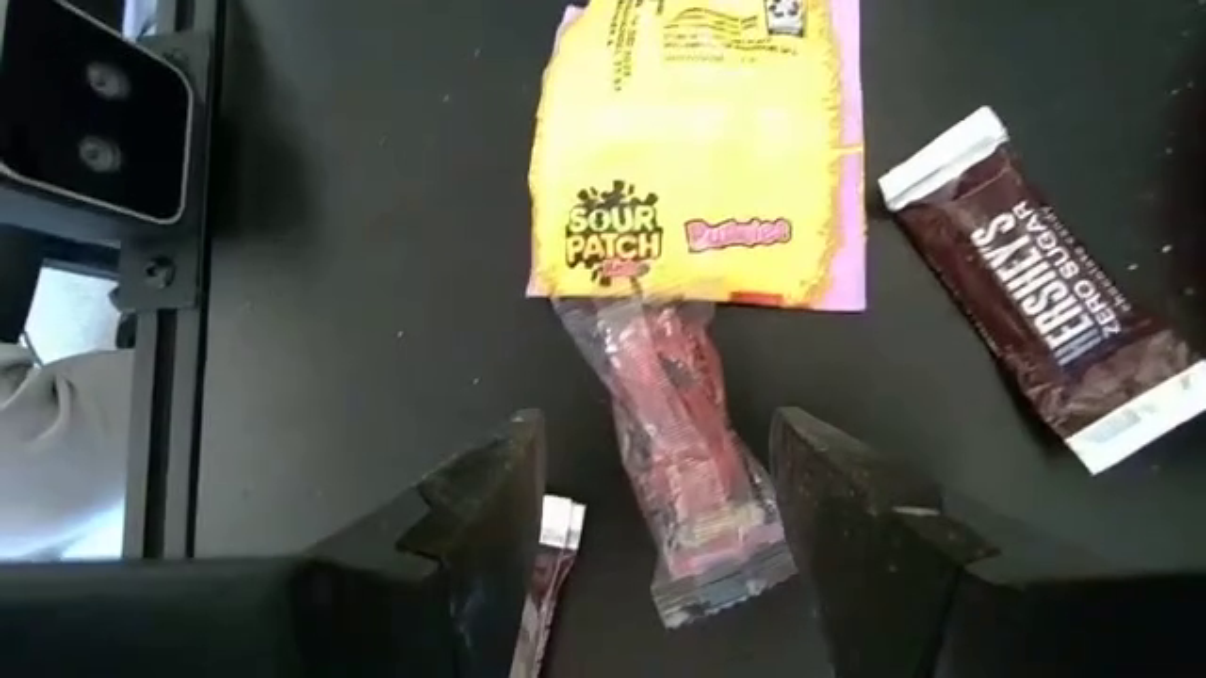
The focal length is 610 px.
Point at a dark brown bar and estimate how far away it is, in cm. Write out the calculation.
Pixel: (1056, 309)
Opposite edges: (919, 151), (1162, 435)
Apparent size = √((1162 - 919)² + (435 - 151)²) = 374 px
Real size ≈ 7.6 cm
Depth = focal length · real size / apparent size = 610 · 7.6 / 374 = 12.4 cm
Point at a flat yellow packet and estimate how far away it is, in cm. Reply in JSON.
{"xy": [688, 161], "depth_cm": 13.8}
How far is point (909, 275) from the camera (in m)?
0.140
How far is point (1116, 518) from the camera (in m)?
0.128
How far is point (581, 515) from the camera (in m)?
0.140
